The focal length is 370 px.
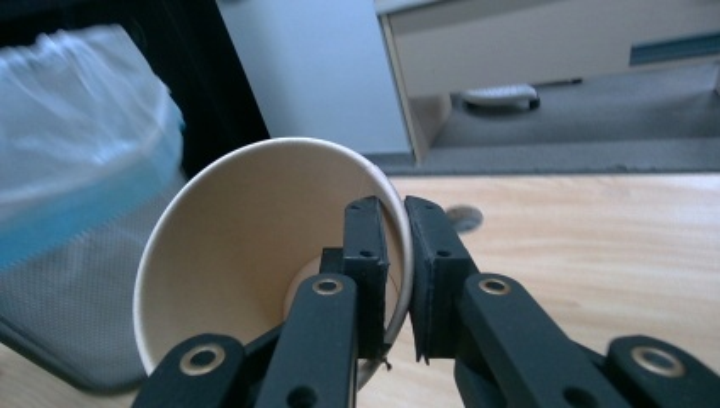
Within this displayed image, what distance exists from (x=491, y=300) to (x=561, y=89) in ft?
7.207

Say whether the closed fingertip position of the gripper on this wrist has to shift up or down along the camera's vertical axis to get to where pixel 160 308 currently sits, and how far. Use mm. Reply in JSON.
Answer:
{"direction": "down", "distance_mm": 29}

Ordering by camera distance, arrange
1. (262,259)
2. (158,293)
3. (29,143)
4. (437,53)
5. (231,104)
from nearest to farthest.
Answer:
(158,293), (262,259), (29,143), (437,53), (231,104)

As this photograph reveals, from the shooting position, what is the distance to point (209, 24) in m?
1.387

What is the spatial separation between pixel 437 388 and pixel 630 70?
1.332 metres

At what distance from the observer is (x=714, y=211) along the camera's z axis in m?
0.317

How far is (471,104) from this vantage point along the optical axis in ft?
6.836

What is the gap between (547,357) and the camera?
52 mm

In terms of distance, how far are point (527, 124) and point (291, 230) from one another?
1789 millimetres

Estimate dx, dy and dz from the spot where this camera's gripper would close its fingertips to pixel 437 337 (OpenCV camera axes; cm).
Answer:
(0.8, 2.3, -3.2)

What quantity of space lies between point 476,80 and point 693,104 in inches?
35.21

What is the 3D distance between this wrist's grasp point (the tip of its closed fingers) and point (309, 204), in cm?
6.1

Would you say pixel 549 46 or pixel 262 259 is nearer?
pixel 262 259

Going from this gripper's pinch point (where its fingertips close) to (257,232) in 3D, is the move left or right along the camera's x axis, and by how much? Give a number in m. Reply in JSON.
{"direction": "left", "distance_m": 0.055}

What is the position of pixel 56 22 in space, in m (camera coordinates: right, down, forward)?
(-0.974, -0.582, 1.183)

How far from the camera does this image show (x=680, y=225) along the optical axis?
12.45 inches

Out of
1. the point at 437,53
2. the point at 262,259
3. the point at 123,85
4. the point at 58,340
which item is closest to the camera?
the point at 262,259

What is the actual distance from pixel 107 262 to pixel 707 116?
188.6 cm

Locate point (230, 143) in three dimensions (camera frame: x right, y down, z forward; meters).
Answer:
(-0.565, -0.263, 1.614)

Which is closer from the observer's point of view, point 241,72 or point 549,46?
point 549,46

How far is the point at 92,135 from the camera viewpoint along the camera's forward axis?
22.9cm

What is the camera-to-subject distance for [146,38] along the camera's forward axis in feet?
4.674

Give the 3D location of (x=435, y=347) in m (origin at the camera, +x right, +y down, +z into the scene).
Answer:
(0.017, 0.032, 0.081)

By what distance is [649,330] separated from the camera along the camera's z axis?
0.252m

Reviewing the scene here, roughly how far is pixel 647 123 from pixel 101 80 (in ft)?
5.885

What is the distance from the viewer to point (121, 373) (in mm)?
323

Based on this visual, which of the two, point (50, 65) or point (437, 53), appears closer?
point (50, 65)
